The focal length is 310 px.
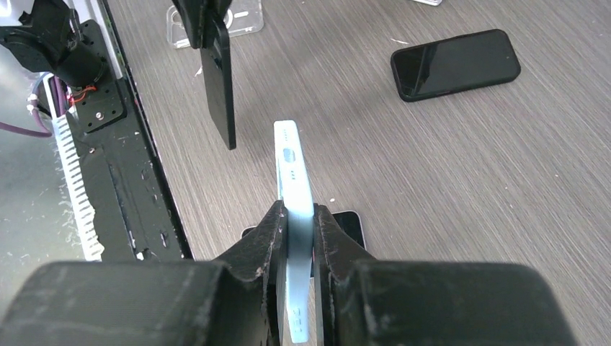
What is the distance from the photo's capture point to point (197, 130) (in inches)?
17.34

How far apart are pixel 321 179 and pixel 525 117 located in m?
0.26

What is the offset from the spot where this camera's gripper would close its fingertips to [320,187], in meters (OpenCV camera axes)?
(0.019, 0.000, 0.245)

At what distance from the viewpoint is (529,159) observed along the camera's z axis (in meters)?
0.37

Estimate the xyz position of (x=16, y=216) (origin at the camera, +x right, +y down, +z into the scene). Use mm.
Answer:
(-418, 61, 443)

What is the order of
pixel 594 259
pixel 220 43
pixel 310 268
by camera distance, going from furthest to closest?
1. pixel 594 259
2. pixel 220 43
3. pixel 310 268

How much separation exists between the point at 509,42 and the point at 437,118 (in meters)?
0.14

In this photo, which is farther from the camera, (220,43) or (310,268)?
(220,43)

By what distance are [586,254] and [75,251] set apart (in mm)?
621

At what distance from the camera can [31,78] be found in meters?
0.51

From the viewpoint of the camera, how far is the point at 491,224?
0.35 meters

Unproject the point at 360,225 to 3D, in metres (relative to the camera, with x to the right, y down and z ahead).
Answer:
(0.064, 0.062, 0.373)

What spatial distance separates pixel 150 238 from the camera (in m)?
0.41

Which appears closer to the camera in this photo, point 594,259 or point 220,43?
point 220,43

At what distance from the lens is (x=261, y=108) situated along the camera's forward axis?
43.5cm

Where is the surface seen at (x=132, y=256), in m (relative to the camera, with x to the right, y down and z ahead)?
(-0.227, 0.107, 0.401)

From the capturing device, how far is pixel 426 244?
14.15 inches

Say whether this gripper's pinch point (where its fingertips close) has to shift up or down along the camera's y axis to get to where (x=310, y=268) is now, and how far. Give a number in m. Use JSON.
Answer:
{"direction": "down", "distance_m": 0.024}

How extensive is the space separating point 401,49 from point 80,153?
48.2 centimetres

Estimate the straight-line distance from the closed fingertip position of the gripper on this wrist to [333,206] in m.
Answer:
0.24

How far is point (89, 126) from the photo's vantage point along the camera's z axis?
0.46 metres

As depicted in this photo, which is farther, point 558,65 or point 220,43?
point 558,65

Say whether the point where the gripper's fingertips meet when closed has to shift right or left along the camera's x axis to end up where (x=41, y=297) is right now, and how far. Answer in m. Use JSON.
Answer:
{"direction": "left", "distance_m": 0.024}

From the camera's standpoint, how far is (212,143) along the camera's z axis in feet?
1.42

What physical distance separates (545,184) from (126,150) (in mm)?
547

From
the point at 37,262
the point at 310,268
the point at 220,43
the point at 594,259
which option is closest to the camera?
the point at 310,268

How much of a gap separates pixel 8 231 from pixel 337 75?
515mm
